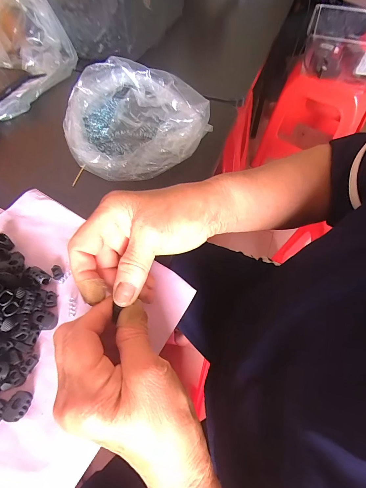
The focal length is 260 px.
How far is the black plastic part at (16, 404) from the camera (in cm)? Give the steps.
Edge pixels: (0, 399), (32, 399)
Physical span ≈ 2.6 cm
Apparent span = 32 − 0 = 32 px
Distance = focal length × physical span / apparent span = 260 × 2.6 / 32 = 21.1 cm
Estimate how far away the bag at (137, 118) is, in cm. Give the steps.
Edge pixels: (63, 126), (212, 126)
Physical span ≈ 20.6 cm
Apparent span = 212 − 63 = 149 px
Distance = focal length × physical span / apparent span = 260 × 20.6 / 149 = 35.9 cm
